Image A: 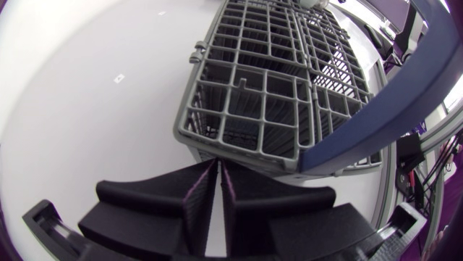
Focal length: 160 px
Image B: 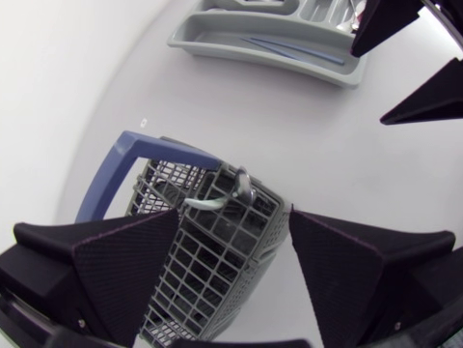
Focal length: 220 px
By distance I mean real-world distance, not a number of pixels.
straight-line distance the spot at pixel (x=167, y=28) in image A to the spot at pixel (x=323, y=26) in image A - 30.2 cm.
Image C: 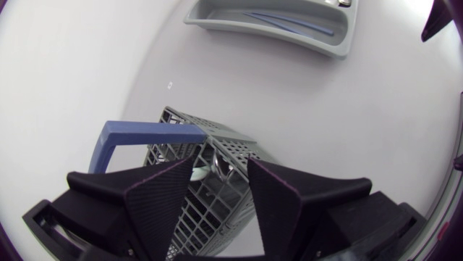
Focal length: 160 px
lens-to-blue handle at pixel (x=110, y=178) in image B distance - 10.4 cm.
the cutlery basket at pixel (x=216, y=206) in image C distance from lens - 12.9 cm.
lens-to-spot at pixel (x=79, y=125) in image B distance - 54.1 cm.
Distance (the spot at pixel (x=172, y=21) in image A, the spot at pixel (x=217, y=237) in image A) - 41.5 cm.
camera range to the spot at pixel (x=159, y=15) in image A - 33.8 cm.
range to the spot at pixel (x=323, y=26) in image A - 16.4 cm.
